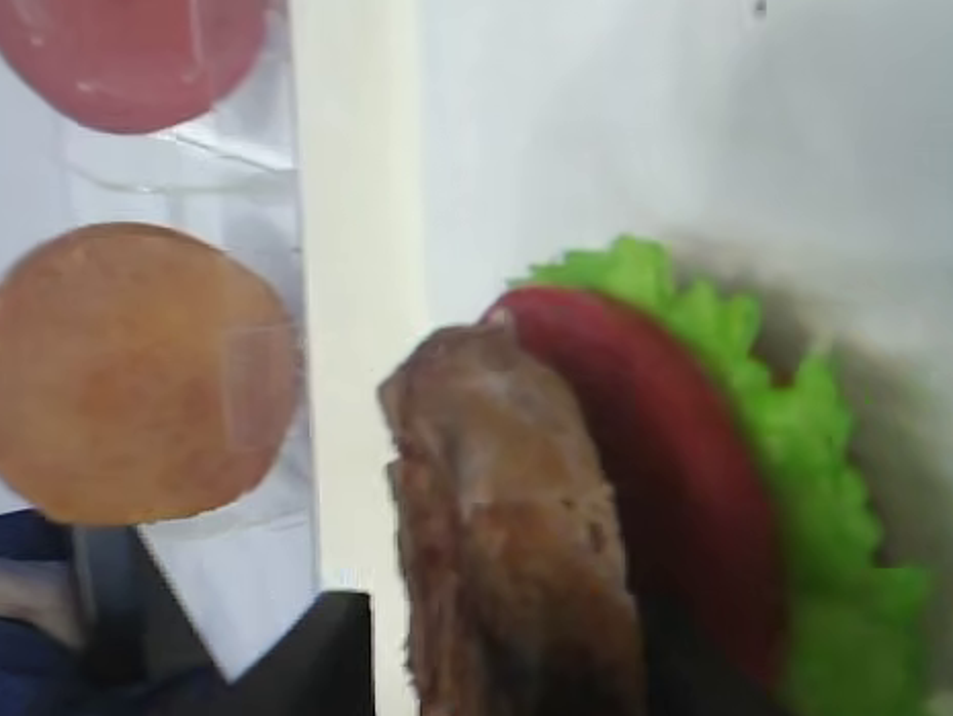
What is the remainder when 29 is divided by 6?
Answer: Five
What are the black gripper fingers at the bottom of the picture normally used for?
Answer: Grasping and holding objects
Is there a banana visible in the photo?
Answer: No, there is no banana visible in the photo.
left/right + up/down from the gripper axis to the red tomato slice at column 671, row 468
Measure in m.
Answer: Right 0.021 m / up 0.018 m
How far does the TCP still need to travel forward to reach the level of the red tomato slice at column 671, row 468 in m?
Answer: 0.012 m
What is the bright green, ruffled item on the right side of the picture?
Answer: A lettuce leaf
